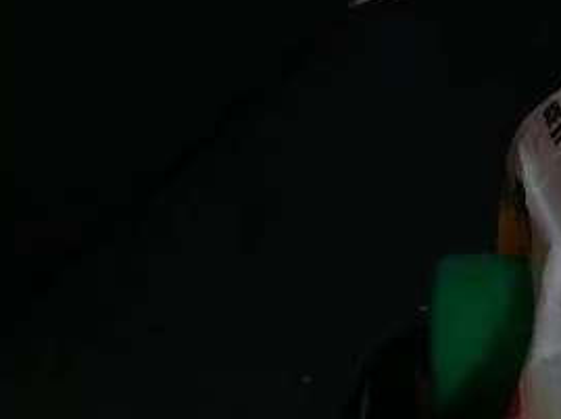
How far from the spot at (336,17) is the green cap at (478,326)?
Approx. 0.694 meters.
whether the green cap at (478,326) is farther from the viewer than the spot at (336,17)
No.
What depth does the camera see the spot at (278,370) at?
Approx. 0.683 meters.
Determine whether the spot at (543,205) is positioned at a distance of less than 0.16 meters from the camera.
Yes.
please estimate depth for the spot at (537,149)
Approx. 0.111 meters.
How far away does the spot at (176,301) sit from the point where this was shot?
Approx. 0.706 meters.
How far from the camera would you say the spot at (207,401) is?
Approx. 0.682 meters.
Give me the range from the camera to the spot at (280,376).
Approx. 0.682 meters.
